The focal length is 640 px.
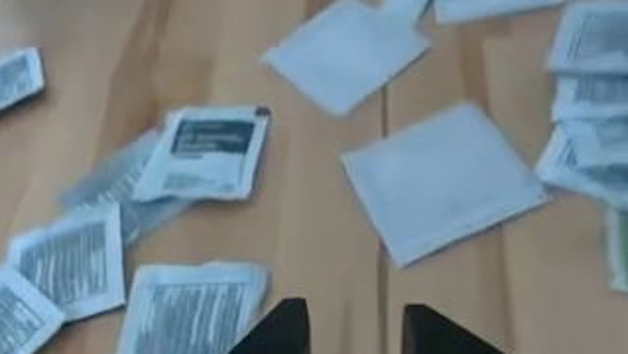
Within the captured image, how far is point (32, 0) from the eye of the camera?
0.408m

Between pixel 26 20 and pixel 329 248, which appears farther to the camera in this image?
pixel 26 20

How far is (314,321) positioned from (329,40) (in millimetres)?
151

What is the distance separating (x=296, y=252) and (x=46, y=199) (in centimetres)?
13.0

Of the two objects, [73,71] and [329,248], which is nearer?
[329,248]

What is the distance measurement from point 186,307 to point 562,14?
0.697ft

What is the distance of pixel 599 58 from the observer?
26.9 cm

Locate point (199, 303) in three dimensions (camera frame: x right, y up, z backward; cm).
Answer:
(-4.4, -4.9, -24.3)

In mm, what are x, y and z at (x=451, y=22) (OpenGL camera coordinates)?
(66, 73, -311)

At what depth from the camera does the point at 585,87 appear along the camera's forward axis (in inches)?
10.33

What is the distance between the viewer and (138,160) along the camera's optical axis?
0.296 m

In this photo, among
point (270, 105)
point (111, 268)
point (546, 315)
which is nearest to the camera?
point (546, 315)

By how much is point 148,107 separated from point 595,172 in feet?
0.683

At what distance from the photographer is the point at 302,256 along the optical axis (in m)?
0.249

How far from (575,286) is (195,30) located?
0.773 feet

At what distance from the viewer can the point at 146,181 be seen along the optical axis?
283 mm

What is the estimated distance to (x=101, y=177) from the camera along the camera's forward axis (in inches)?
11.56

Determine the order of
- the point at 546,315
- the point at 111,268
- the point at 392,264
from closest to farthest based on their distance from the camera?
the point at 546,315 → the point at 392,264 → the point at 111,268

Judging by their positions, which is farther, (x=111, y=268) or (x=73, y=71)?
(x=73, y=71)

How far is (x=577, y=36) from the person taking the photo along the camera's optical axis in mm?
283

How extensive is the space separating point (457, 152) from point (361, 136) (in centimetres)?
4.2

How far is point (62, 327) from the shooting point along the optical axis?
0.827 ft

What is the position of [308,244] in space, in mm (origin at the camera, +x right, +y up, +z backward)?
(-2, -27, -252)
